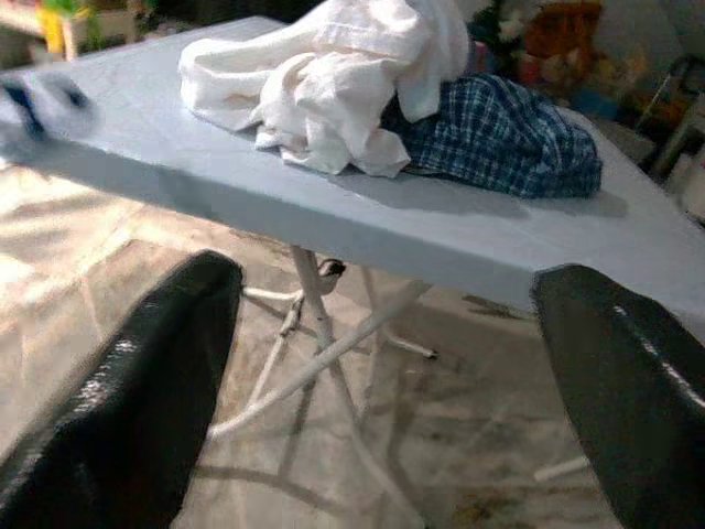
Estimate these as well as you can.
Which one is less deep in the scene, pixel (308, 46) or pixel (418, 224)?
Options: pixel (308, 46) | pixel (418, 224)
pixel (418, 224)
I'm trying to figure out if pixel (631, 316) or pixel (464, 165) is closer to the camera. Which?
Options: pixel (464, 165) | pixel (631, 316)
pixel (631, 316)
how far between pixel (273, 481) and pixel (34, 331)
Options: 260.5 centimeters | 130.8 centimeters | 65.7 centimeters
65.7 centimeters
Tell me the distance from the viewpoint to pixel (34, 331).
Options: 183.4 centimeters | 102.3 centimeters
102.3 centimeters
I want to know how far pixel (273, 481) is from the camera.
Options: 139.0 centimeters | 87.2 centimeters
87.2 centimeters
